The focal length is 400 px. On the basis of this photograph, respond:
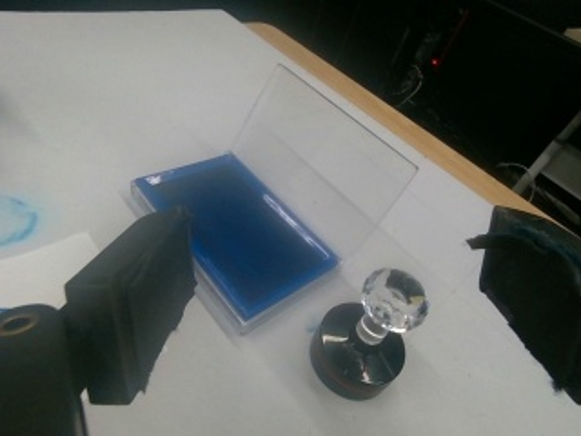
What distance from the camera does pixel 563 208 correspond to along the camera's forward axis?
1.641 metres

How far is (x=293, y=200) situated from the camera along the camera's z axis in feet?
1.021

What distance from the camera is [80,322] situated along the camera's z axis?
66 mm

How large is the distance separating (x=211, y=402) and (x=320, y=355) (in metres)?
0.063

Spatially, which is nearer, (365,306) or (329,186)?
(365,306)

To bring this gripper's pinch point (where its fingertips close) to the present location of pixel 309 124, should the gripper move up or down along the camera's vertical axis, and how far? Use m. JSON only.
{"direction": "up", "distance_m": 0.077}

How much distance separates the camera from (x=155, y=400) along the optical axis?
0.198 meters

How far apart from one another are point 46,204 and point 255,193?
0.462 ft

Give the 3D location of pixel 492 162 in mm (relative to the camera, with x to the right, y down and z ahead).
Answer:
(913, -250, 1737)

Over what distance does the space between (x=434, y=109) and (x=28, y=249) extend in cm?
207.2

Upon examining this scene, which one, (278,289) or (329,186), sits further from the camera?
(329,186)

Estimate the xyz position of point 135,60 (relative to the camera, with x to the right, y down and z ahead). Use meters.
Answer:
(-0.167, -0.169, 0.430)

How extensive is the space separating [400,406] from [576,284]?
188 millimetres

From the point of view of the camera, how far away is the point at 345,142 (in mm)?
275

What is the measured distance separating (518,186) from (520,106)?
1.084 ft

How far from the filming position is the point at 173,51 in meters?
0.469

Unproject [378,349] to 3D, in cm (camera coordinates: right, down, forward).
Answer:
(4.9, 7.4, 21.8)

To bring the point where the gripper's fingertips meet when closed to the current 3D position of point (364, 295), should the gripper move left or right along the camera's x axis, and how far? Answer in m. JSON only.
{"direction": "right", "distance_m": 0.024}

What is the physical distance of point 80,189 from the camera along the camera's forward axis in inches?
11.16

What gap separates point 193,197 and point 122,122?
121mm

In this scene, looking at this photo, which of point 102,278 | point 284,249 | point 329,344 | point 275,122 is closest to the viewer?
point 102,278

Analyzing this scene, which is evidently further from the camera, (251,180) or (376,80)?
(376,80)

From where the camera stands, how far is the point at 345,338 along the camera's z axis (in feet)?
0.725

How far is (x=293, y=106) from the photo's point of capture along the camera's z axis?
297 millimetres

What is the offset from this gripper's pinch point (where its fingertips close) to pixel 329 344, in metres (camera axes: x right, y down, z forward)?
(0.009, 0.062, 0.108)

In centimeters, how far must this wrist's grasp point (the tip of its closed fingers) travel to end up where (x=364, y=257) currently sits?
20.2

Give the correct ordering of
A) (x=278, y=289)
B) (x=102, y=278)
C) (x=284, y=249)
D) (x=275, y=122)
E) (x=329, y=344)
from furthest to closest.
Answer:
(x=275, y=122) > (x=284, y=249) > (x=278, y=289) > (x=329, y=344) > (x=102, y=278)
